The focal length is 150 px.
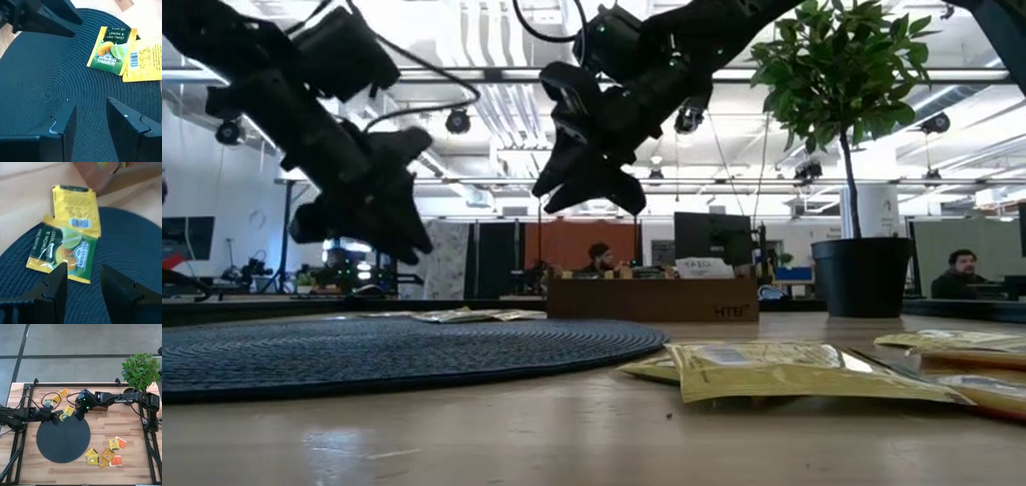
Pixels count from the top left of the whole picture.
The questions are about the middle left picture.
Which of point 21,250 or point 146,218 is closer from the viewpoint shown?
point 21,250

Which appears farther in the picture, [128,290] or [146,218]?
[146,218]

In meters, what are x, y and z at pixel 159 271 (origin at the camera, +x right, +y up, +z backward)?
(0.122, -0.044, -0.233)

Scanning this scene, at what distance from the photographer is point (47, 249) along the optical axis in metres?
0.165

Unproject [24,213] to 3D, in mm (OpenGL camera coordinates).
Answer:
(-69, 36, -174)

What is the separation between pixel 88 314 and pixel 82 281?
0.037 meters

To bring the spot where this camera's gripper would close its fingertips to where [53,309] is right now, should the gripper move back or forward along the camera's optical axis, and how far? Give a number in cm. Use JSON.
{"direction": "back", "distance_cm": 5.1}

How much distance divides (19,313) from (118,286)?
0.052 metres

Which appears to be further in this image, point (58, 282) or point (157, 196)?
point (157, 196)

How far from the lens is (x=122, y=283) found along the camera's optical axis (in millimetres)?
75

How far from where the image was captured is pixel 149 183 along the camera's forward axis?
30.7cm

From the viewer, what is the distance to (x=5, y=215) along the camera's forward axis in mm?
164

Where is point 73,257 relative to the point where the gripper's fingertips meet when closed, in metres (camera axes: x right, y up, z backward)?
(-0.013, 0.003, -0.063)

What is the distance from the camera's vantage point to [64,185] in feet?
0.673

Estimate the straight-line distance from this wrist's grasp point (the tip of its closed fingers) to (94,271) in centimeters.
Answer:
7.9

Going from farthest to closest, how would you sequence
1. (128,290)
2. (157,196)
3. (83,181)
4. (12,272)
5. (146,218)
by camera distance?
(157,196) → (146,218) → (83,181) → (12,272) → (128,290)

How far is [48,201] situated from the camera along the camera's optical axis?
19.3 centimetres

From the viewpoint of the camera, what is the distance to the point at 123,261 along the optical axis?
20.9cm

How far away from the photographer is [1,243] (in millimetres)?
152

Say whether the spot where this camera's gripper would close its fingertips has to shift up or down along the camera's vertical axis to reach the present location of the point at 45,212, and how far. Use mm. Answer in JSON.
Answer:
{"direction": "up", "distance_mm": 60}

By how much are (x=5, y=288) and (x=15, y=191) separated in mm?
116

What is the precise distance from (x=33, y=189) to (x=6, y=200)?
39 millimetres

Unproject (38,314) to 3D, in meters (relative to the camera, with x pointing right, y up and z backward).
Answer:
(-0.012, -0.020, -0.040)

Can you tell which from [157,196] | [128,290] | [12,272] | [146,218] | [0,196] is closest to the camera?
[128,290]

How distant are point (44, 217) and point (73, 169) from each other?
0.104m

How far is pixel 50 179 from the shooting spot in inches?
8.14

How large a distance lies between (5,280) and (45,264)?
0.141 feet
